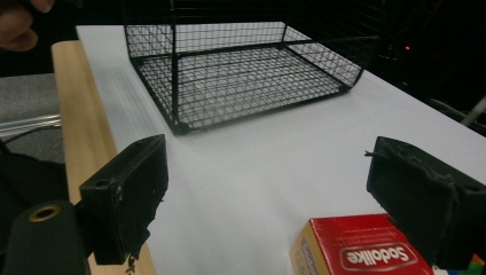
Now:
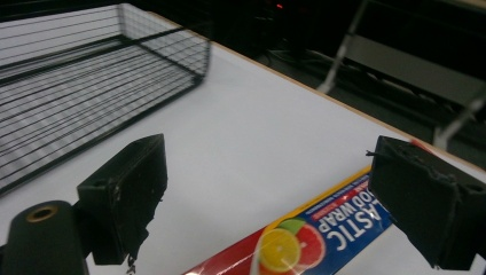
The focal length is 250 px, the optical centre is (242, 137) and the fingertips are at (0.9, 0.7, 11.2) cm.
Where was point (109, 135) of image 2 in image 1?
[261, 115]
